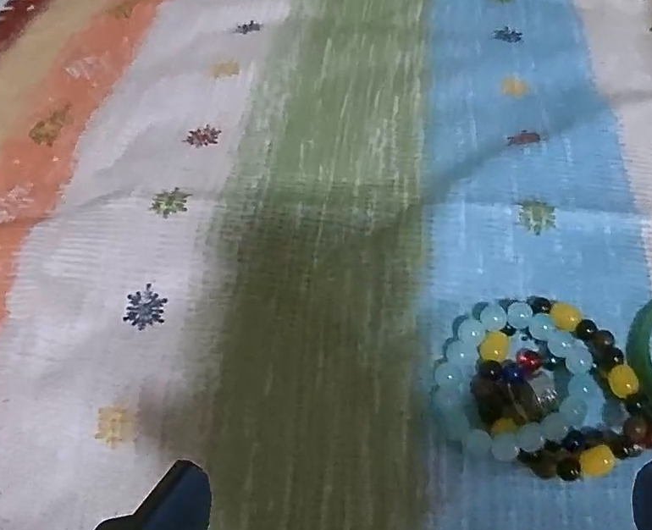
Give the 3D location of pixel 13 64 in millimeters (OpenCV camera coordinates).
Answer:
(-294, -188, 393)

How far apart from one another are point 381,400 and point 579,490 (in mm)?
89

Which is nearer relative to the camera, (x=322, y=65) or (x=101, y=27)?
(x=322, y=65)

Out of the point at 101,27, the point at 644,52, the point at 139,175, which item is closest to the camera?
the point at 139,175

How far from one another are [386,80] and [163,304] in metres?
0.189

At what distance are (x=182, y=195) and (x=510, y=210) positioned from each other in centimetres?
17.1

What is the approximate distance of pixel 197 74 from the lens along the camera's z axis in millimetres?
333

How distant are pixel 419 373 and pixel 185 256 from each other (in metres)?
0.126

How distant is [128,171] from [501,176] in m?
0.210

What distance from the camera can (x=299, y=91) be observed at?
1.024 ft

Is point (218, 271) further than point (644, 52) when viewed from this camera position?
No

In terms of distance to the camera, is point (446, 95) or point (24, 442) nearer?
point (24, 442)

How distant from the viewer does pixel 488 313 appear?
220 millimetres

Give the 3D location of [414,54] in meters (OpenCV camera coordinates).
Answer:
(0.054, -0.142, 0.325)

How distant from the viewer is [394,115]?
0.965ft

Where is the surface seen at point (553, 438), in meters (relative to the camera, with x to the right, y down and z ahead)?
(0.089, 0.068, 0.184)

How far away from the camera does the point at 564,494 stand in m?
0.174

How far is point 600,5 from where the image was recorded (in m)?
0.357

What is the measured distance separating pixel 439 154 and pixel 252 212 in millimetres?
104

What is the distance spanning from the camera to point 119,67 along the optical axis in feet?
1.163

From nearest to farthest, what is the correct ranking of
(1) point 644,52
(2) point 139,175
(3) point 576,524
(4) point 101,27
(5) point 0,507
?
(3) point 576,524
(5) point 0,507
(2) point 139,175
(1) point 644,52
(4) point 101,27

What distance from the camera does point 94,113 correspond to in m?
0.326

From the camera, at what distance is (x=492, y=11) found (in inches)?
13.89
